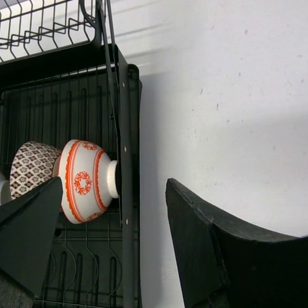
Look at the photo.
The red-on-white bowl at x=84, y=183: nearer than 40 centimetres to the end effector's fingertips?
(1) Yes
(2) No
-> (1) Yes
